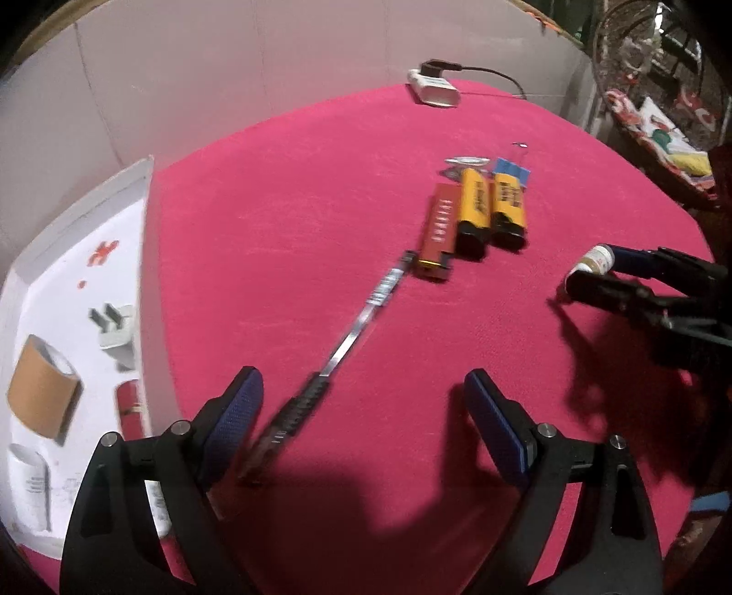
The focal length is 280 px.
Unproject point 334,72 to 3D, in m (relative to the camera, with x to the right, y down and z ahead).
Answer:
(-0.037, -0.312, 0.290)

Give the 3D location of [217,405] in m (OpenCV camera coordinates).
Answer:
(-0.049, 0.036, 0.081)

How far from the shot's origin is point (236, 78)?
0.731 feet

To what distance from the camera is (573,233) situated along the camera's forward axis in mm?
170

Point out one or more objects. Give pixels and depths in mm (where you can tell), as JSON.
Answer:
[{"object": "wire fan guard", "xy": [650, 55]}, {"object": "pink-red cloth", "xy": [293, 238], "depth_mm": 172}]

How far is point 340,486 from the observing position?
99 millimetres

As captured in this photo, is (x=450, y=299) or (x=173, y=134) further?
(x=173, y=134)

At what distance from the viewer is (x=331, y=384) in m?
0.123

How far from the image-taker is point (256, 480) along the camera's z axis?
3.90 inches

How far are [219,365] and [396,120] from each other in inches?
11.80

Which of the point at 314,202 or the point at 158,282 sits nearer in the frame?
the point at 158,282

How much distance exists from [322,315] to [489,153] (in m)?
0.230

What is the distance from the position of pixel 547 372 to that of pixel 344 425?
0.344 ft

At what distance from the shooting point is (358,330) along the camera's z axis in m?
0.136

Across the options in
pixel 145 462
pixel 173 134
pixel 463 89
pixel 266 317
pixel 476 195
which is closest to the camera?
pixel 145 462

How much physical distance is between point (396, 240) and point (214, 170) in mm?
202

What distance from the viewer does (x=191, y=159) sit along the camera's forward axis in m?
0.255

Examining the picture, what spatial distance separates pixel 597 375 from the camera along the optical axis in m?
0.113
